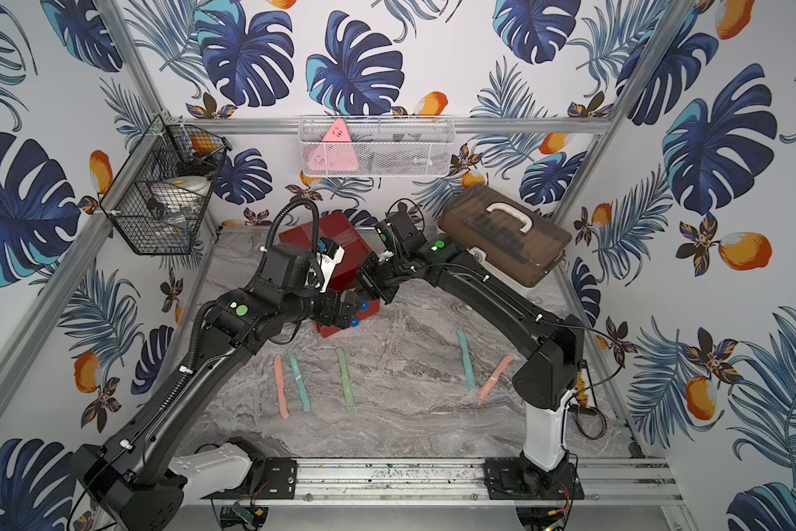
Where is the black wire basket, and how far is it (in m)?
(159, 200), 0.832 m
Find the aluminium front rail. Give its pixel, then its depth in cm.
(320, 480), 77.3 cm
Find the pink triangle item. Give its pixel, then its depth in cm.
(336, 153), 91.7 cm
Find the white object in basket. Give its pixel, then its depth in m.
(185, 195), 0.820 m
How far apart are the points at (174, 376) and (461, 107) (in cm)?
89.9
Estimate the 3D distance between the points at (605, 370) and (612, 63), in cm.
78.2
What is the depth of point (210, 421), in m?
0.84
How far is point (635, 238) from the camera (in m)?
0.88
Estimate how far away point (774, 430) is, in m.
0.57
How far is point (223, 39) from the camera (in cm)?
80.3
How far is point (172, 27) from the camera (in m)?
0.79
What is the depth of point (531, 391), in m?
0.52
